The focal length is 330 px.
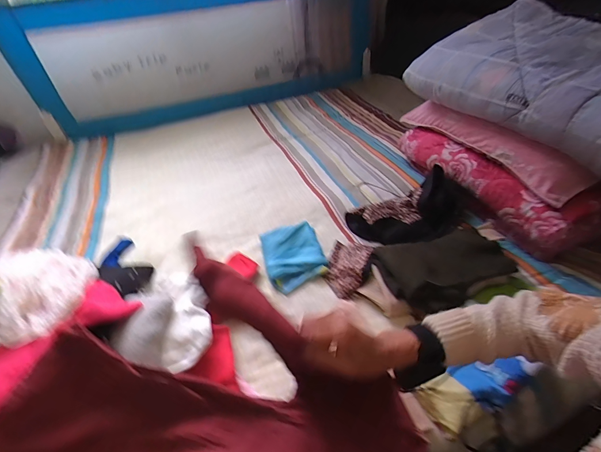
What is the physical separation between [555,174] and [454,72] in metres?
0.359

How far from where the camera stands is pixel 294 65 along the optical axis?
1.630m

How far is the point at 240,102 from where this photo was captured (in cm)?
161.6

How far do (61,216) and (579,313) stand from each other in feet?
4.179

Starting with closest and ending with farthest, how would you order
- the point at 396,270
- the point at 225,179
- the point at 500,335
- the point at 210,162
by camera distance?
the point at 500,335 → the point at 396,270 → the point at 225,179 → the point at 210,162

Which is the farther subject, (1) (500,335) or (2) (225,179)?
(2) (225,179)

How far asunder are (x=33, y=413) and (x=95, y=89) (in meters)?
1.316

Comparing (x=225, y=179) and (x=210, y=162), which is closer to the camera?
(x=225, y=179)

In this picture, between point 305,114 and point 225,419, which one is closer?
point 225,419

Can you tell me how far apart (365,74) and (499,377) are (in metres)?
1.486

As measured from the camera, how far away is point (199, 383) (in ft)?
1.900

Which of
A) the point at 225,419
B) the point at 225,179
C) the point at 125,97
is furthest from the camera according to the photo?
the point at 125,97

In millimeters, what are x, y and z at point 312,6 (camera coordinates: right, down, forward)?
(57, -1003, 1495)

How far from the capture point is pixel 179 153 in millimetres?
1364

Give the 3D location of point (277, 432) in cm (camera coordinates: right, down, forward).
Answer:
(-3.9, 34.5, 54.8)

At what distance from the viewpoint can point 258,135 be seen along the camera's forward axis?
1429 millimetres

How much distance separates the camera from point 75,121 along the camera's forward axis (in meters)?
1.412

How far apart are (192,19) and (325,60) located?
0.645 meters

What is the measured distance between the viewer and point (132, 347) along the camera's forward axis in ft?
1.875

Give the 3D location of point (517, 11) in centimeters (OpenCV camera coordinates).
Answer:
(61.3, -60.5, 92.3)

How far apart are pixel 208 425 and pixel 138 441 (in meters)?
0.105

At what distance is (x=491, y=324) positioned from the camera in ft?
1.329

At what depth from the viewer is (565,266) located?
0.774 metres
